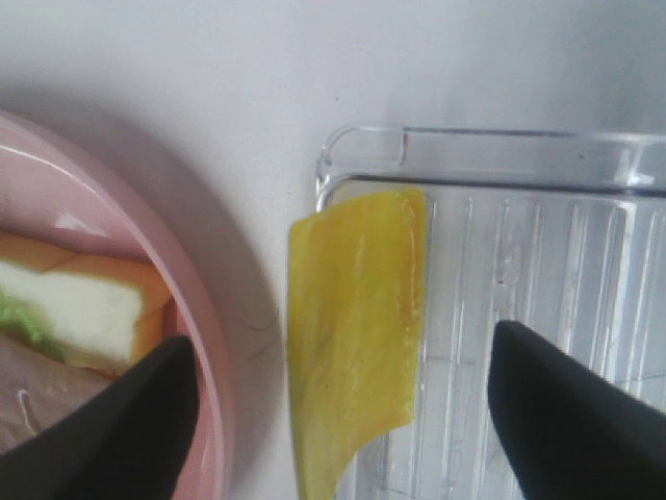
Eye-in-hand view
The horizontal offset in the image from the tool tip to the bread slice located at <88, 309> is 7.8 cm left.
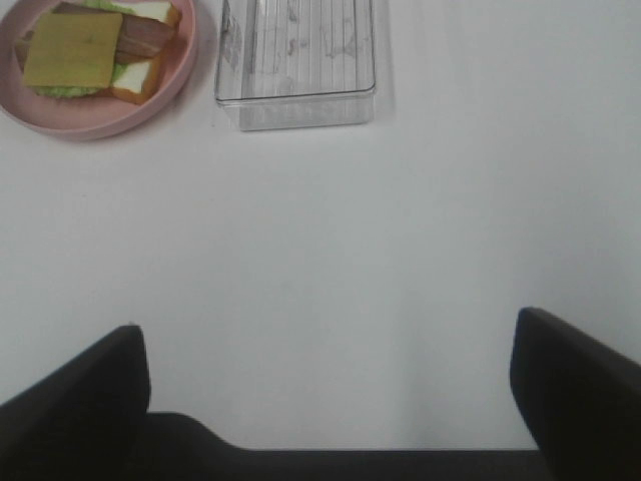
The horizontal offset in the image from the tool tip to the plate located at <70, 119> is 21.9 cm left.
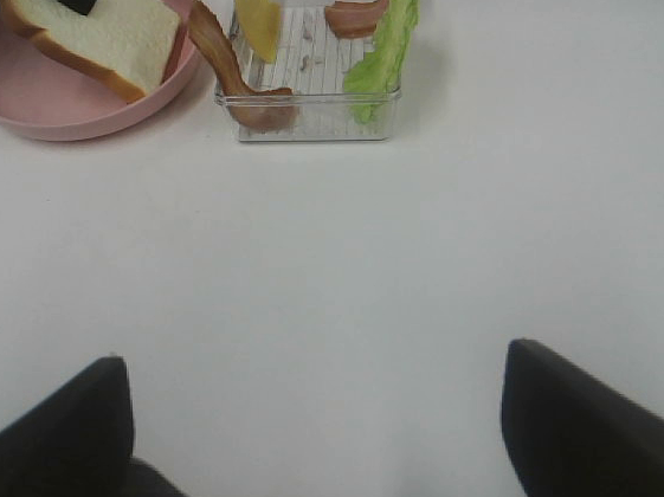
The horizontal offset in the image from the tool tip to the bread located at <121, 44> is 13.8 cm left.
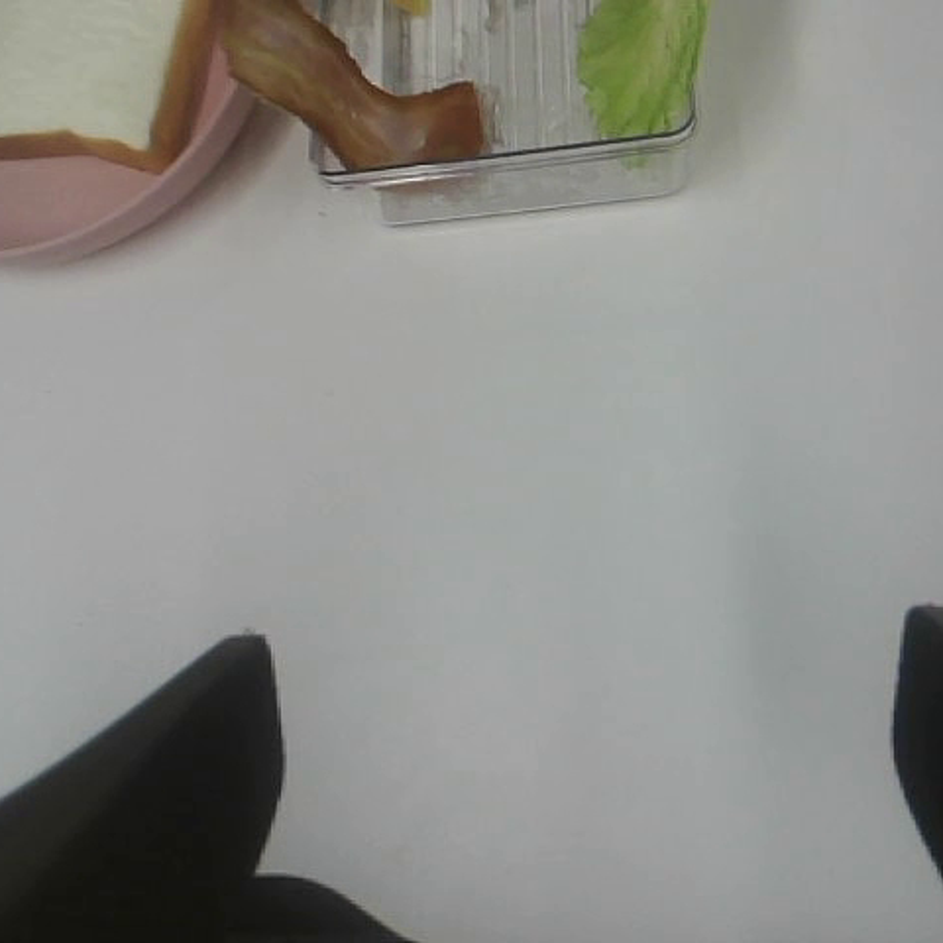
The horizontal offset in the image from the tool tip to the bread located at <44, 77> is 19.4 cm left.
